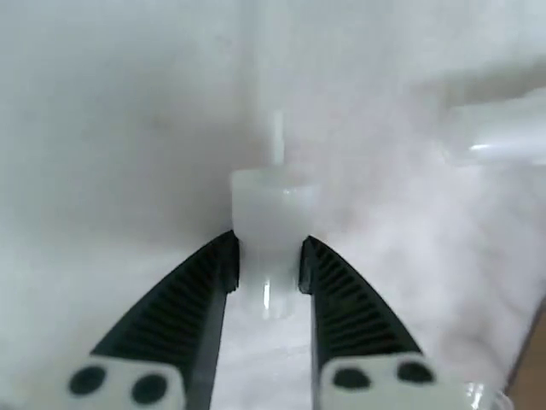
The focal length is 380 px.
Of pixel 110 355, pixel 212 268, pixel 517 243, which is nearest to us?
pixel 110 355

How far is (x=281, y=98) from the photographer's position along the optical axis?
137 millimetres

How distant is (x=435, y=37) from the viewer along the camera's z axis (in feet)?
0.454

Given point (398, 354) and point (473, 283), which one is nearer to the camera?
point (398, 354)

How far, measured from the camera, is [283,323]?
0.523 feet

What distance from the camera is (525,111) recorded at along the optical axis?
142 mm

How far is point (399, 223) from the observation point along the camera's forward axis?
0.154 meters

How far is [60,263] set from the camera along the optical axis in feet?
0.461

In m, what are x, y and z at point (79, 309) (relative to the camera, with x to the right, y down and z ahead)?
(-0.076, 0.039, 0.145)

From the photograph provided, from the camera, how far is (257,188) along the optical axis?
138 millimetres

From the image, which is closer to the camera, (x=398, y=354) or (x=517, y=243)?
(x=398, y=354)

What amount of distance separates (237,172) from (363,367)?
83 millimetres

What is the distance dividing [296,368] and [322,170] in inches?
3.38

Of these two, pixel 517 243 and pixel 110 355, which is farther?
pixel 517 243

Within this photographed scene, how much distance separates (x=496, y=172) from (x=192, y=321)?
13.0 cm

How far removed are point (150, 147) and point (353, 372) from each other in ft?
0.324

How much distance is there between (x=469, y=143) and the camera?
0.146m

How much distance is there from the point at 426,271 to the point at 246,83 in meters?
0.104

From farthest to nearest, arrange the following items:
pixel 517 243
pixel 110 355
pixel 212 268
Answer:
pixel 517 243 → pixel 212 268 → pixel 110 355

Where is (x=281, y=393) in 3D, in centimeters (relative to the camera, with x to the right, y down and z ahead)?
(-0.1, 8.1, 16.7)

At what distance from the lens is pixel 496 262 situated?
16.5 centimetres

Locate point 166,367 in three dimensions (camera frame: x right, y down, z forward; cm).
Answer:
(-2.3, 3.3, 7.8)

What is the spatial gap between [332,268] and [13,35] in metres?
0.125
